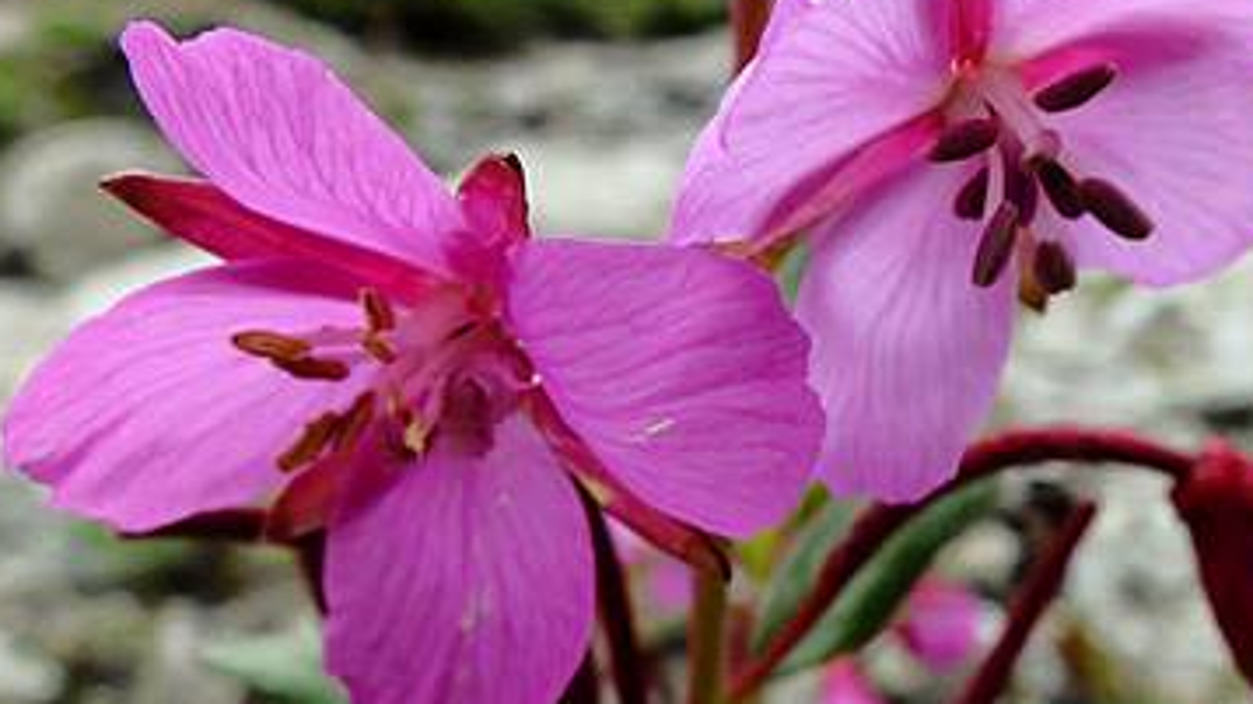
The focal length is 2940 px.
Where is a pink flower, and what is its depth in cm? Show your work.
Pixel: (407, 390)
Edge pixels: (113, 187), (757, 530)
Size in pixels = sqrt((757 - 113)^2 + (530 - 187)^2) = 730 px
True size ≈ 4.5 cm
Depth = focal length * true size / size in pixels = 2940 * 4.5 / 730 = 18.1 cm
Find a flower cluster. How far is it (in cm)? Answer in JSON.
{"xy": [698, 341], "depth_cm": 17.3}
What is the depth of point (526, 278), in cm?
17.6
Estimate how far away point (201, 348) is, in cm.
18.4
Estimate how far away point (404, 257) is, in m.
0.18
